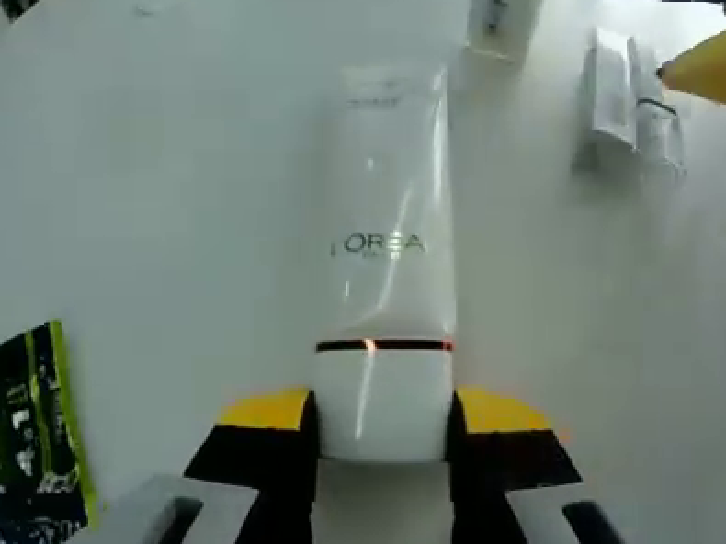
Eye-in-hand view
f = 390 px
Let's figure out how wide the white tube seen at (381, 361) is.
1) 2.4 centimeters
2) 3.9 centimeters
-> 2
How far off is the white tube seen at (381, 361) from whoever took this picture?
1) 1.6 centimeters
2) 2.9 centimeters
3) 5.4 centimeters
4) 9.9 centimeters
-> 4
